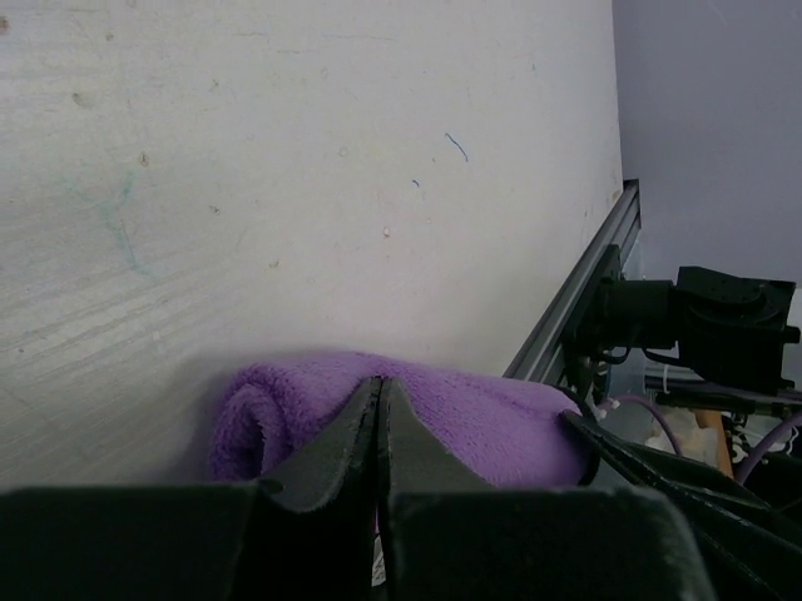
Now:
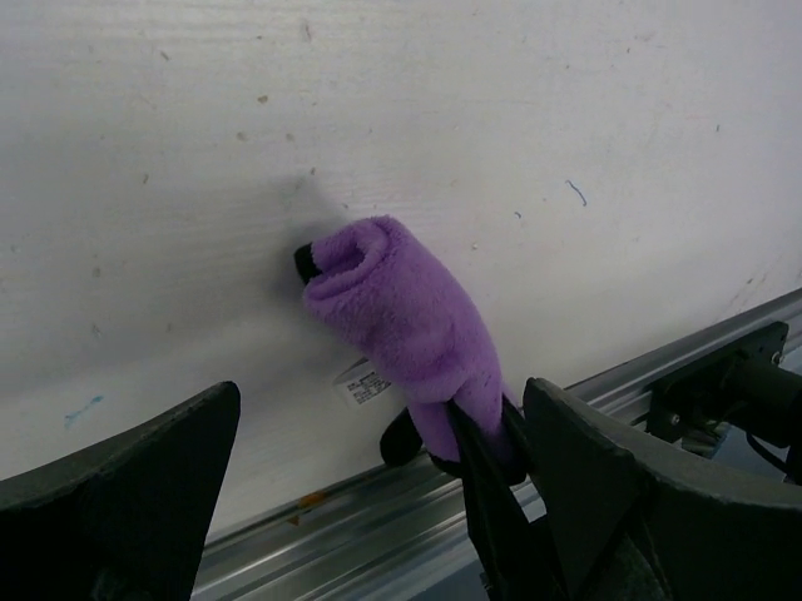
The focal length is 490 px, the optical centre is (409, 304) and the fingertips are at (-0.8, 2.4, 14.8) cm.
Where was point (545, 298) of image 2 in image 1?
[464, 278]
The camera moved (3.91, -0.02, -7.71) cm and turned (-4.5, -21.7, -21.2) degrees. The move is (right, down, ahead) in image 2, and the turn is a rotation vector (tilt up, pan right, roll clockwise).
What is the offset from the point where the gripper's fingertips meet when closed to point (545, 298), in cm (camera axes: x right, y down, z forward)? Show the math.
Match in image 1: (464, 278)
Lens distortion: small
Without the rotation = (464, 278) rotated by (4.5, 21.7, 21.2) degrees = (682, 296)
Disparity in x = 682 - 545 = 137 px
Pixels from centre = 682 - 409 = 273 px
Depth = (focal length * move right - pixels from centre * move ahead) / disparity = (490 * 3.91 - 273 * (-7.71)) / 137 = (1915.9 - (-2104.83)) / 137 = 4020.73 / 137 = 29.3 cm
Right of the camera = (x - centre x) * depth / focal length = (545 - 409) * 29.3 / 490 = 8.1 cm
Down from the camera = (y - centre y) * depth / focal length = (298 - 304) * 29.3 / 490 = -0.4 cm
Offset = (right, down, depth) - fingertips = (8.1, -0.4, 29.3) - (-0.8, 2.4, 14.8) = (8.9, -2.8, 14.5) cm
Would closing now pinch that exact spot? no
